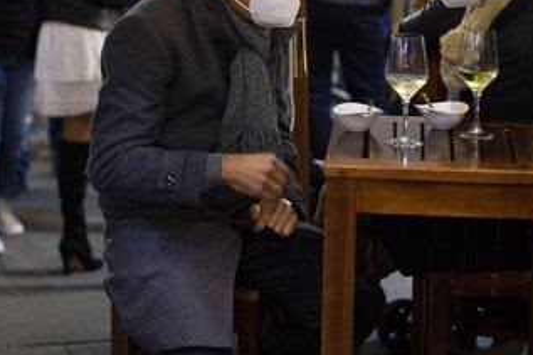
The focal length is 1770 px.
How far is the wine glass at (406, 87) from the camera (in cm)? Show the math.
Opposite edges: (406, 34), (406, 151)
Real span ≈ 33.3 cm
Span in pixels = 151 - 34 = 117 px
Distance from the camera = focal length * real span / span in pixels = 1770 * 33.3 / 117 = 503.8 cm
